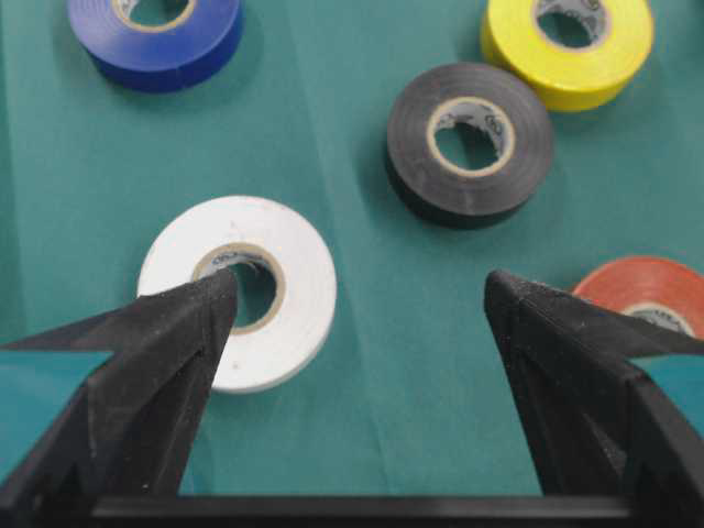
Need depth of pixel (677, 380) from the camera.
Approx. 9.4 cm.
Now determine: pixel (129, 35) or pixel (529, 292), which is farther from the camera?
Pixel (129, 35).
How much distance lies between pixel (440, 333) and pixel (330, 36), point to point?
Approx. 14.7 cm.
